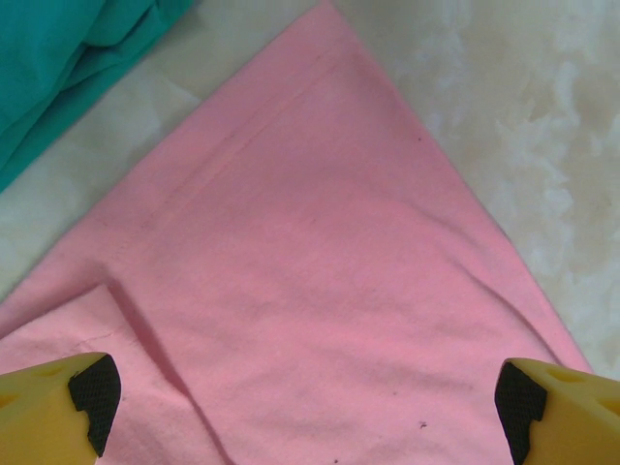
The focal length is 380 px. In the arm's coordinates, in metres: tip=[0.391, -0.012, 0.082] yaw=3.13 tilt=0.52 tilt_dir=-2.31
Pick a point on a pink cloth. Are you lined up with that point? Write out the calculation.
Pink cloth: at (302, 294)
Going straight down, the gripper lands at: (247, 307)
Offset right in the picture ≈ 0.024 m
Offset up in the picture ≈ 0.004 m
Picture right, in the arm's axes = (cos(yaw), sin(yaw)) = (cos(3.13), sin(3.13)) = (-1.000, 0.012)
Picture up, in the arm's axes = (-sin(yaw), cos(yaw)) = (-0.012, -1.000)
Move = offset right · picture right + offset up · picture up = 0.024 · (-1.000, 0.012) + 0.004 · (-0.012, -1.000) = (-0.024, -0.004) m
Target = tip + move = (0.391, -0.012) + (-0.024, -0.004) = (0.367, -0.016) m
Distance to move = √((-0.024)² + (-0.004)²) = 0.024 m
Lined up (within 0.02 m)? 0.024 ≥ 0.02, so no
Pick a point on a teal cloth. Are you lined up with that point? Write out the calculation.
Teal cloth: at (65, 48)
Going straight down, the gripper lands at: (247, 307)
Offset right in the picture ≈ -0.056 m
Offset up in the picture ≈ 0.084 m
Picture right, in the arm's axes = (cos(yaw), sin(yaw)) = (cos(3.13), sin(3.13)) = (-1.000, 0.012)
Picture up, in the arm's axes = (-sin(yaw), cos(yaw)) = (-0.012, -1.000)
Move = offset right · picture right + offset up · picture up = -0.056 · (-1.000, 0.012) + 0.084 · (-0.012, -1.000) = (0.055, -0.085) m
Target = tip + move = (0.391, -0.012) + (0.055, -0.085) = (0.446, -0.097) m
Distance to move = √(0.055² + (-0.085)²) = 0.101 m
Lined up (within 0.02 m)? 0.101 ≥ 0.02, so no
